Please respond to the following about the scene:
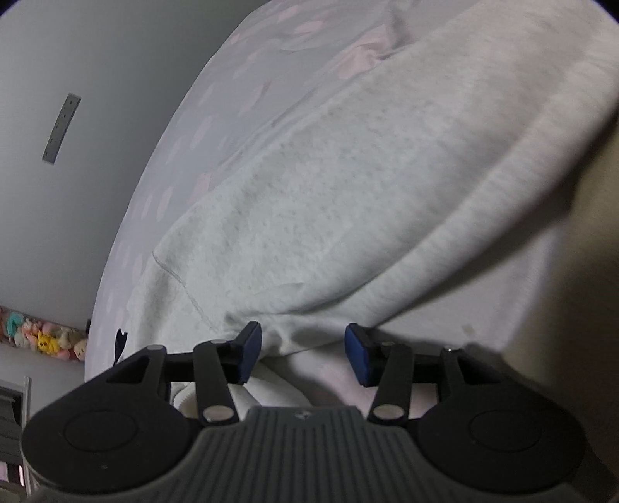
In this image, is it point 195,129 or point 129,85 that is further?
point 129,85

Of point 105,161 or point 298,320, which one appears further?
point 105,161

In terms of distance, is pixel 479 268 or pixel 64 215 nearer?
pixel 479 268

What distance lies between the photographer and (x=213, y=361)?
0.076 meters

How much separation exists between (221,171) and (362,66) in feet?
0.610

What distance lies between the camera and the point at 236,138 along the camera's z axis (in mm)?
306

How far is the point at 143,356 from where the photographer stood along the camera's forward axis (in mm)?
74

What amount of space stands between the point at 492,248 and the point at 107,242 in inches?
69.70

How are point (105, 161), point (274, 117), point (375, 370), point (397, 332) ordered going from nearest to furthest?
point (375, 370) → point (397, 332) → point (274, 117) → point (105, 161)

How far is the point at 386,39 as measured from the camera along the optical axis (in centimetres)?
17.9

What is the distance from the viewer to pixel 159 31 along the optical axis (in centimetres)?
93.5

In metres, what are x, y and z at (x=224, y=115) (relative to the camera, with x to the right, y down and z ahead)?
(-0.118, -0.210, 0.371)

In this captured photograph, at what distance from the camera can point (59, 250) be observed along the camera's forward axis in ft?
4.047

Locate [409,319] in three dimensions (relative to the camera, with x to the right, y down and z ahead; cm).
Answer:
(4.3, 2.5, 11.1)

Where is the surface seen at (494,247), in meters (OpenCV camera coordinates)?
(0.077, -0.005, 0.099)

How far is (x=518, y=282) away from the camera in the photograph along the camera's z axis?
0.290 ft

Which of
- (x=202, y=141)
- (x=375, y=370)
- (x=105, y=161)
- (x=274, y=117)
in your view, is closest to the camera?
(x=375, y=370)

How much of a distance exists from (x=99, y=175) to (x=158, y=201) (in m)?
1.114

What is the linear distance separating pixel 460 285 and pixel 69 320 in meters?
2.222

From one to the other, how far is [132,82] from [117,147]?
1.136 ft

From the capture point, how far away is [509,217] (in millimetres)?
86

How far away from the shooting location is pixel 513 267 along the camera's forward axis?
0.091 m

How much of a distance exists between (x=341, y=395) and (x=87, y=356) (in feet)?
3.870
